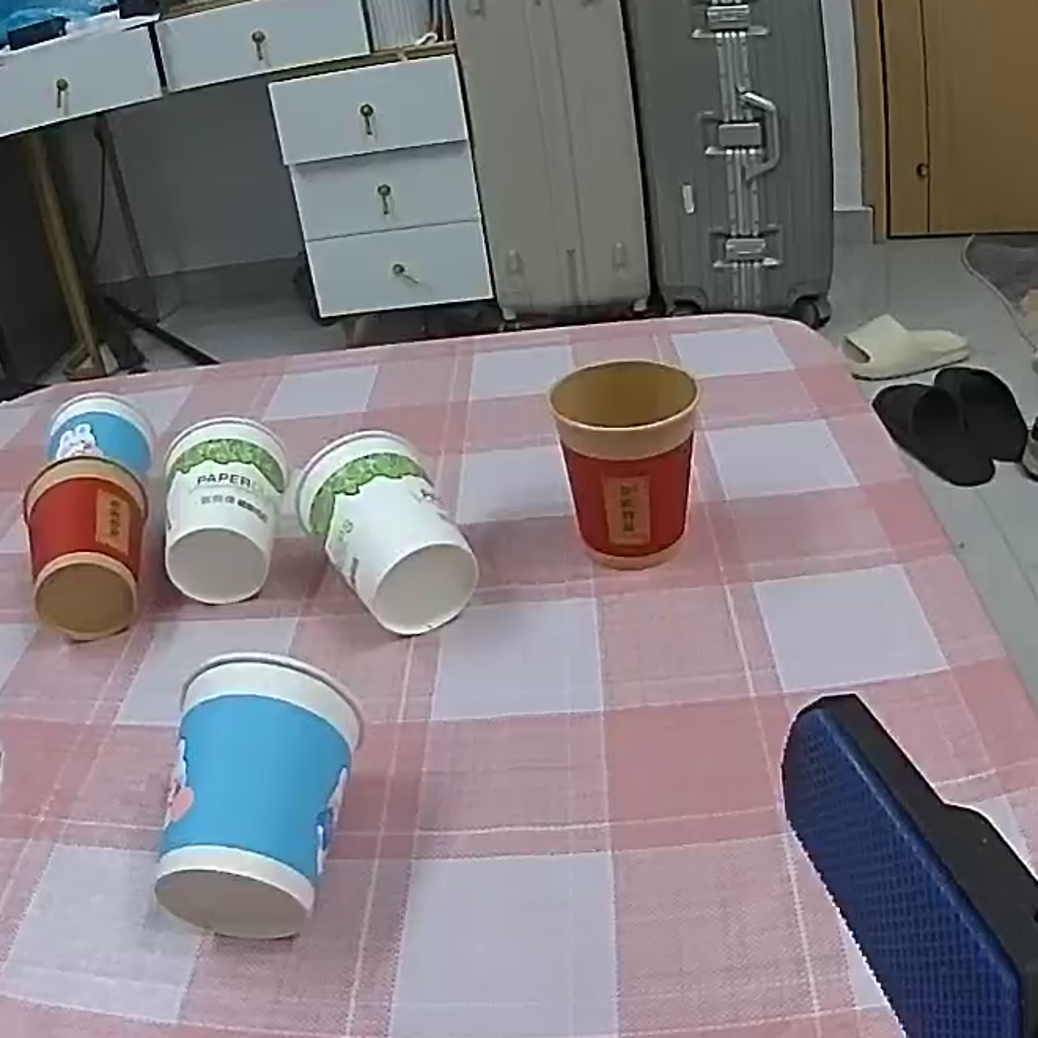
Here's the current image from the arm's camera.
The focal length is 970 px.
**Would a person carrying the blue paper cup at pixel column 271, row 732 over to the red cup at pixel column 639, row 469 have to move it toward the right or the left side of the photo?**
Right.

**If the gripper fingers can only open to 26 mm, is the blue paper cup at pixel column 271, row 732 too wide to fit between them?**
Yes.

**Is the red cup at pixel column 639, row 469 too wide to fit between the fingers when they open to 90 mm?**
No.

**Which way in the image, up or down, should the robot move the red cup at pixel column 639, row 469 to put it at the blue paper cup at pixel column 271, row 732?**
Down.

